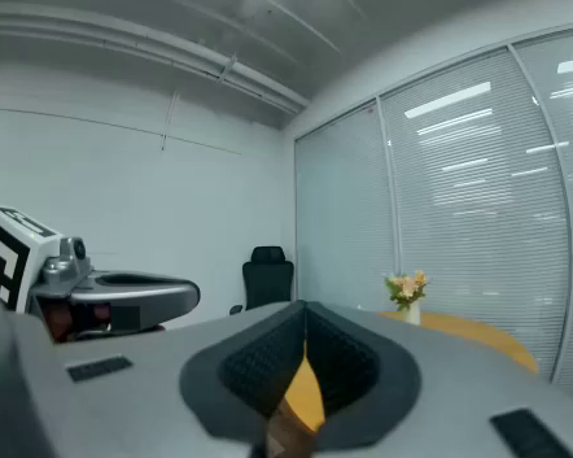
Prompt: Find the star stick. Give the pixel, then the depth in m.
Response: I don't see any star stick in this image.

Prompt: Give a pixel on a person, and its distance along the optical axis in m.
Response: I can't spot any person.

